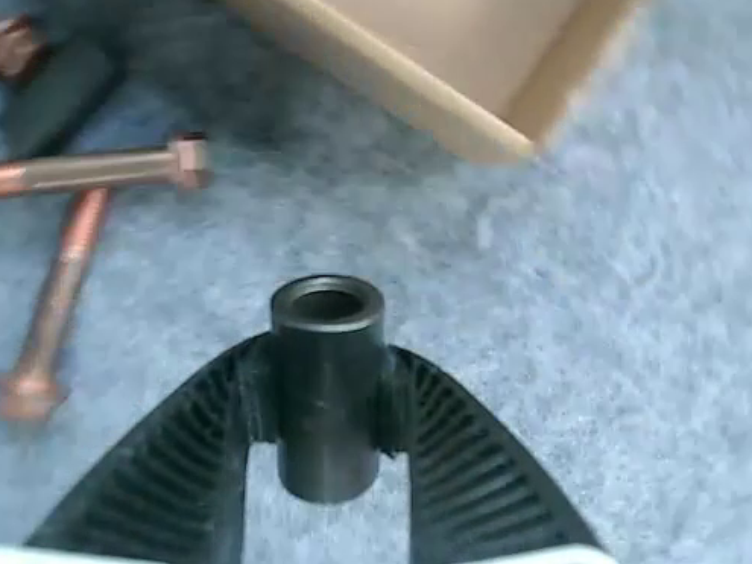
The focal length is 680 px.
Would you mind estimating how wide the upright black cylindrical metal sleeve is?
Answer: 1.7 centimetres.
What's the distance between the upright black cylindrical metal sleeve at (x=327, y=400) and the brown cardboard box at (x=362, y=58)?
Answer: 7.5 centimetres.
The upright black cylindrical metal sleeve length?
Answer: 4.0 centimetres.
